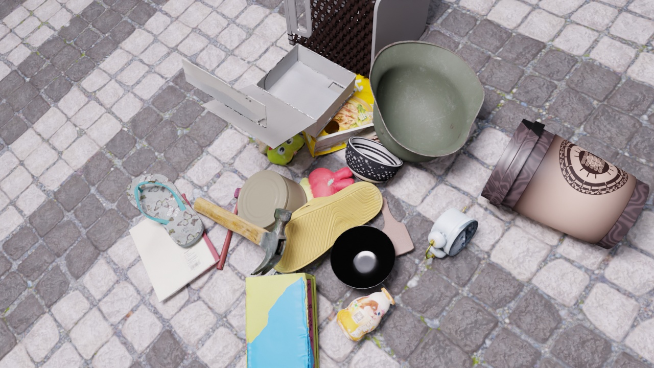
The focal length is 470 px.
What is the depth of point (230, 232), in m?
1.015
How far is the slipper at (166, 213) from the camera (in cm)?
105.4
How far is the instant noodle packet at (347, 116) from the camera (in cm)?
106.7
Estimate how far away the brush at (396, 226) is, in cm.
94.8
